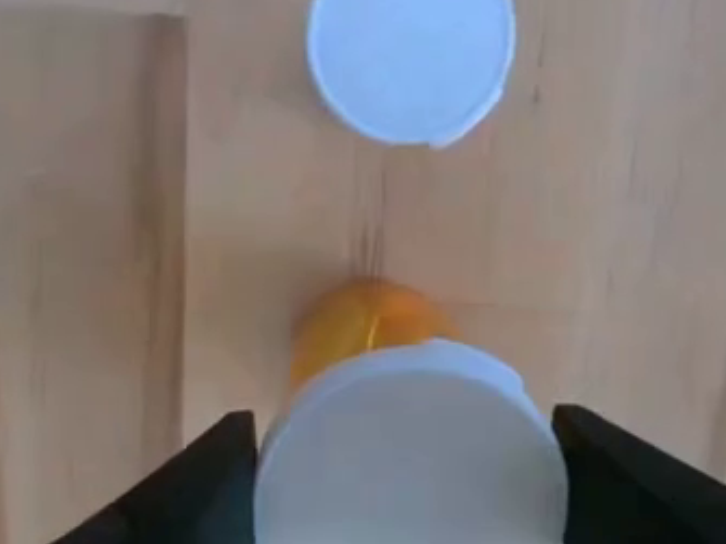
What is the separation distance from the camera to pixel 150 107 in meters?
0.148

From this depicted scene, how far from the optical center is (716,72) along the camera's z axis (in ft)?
0.489

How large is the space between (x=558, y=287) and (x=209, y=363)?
0.080 metres

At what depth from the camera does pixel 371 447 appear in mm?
90

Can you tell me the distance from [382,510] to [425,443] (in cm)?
1.1

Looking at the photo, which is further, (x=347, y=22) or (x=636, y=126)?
(x=636, y=126)

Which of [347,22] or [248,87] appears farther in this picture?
[248,87]

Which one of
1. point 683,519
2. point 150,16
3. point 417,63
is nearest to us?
point 683,519

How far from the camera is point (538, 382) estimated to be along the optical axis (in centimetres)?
16.2

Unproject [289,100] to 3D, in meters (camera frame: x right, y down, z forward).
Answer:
(-0.015, -0.035, 0.148)

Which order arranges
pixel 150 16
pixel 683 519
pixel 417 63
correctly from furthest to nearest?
pixel 150 16 → pixel 417 63 → pixel 683 519

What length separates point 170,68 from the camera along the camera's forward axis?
146 mm

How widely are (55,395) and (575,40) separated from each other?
138mm

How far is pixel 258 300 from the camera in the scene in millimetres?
156

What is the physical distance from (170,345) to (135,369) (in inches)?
0.40

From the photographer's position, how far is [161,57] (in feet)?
0.477

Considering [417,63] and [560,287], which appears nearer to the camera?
[417,63]

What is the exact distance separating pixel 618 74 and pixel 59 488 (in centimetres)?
15.8

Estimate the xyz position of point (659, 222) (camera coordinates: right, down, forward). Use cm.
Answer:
(6.4, -1.1, 15.5)

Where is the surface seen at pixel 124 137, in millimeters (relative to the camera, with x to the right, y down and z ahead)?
(-51, -28, 149)

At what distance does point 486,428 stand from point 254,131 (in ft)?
0.283

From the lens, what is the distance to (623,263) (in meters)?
0.157

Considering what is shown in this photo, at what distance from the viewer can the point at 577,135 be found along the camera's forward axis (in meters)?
0.151
